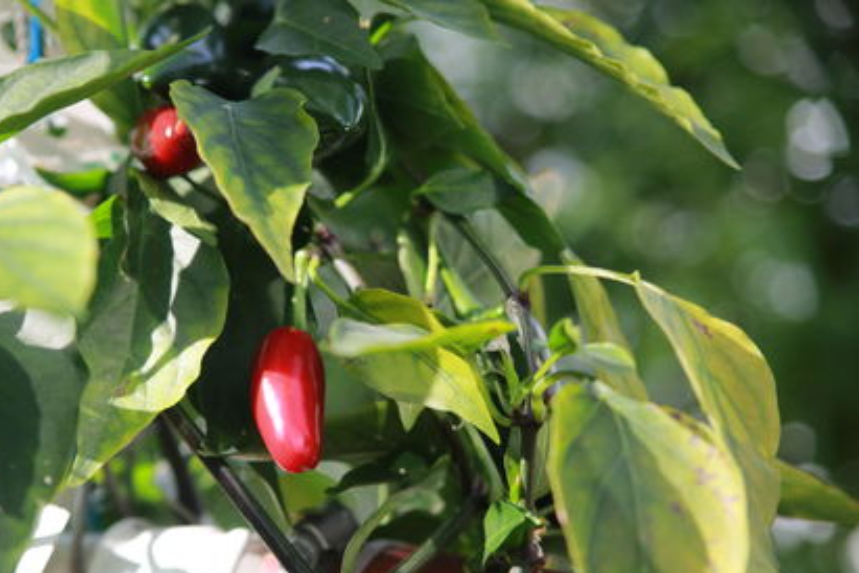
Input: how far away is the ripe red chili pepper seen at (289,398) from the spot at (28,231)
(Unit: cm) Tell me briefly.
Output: Best guess: 13.0 centimetres.
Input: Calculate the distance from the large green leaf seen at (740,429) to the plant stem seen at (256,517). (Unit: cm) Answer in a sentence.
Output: The distance is about 14.9 centimetres.
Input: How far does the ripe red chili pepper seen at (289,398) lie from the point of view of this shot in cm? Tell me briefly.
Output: Around 52.1 centimetres.
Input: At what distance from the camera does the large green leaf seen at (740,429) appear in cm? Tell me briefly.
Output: Close to 50.5 centimetres.
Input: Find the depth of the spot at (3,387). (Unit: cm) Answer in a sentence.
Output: I'd say 47.9 centimetres.
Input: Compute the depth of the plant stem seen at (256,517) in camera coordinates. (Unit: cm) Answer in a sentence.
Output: The camera is 53.6 centimetres from the plant stem seen at (256,517).
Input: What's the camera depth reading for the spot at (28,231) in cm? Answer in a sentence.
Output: I'd say 41.5 centimetres.
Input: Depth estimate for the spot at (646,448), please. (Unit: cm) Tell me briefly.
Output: Roughly 45.0 centimetres from the viewpoint.
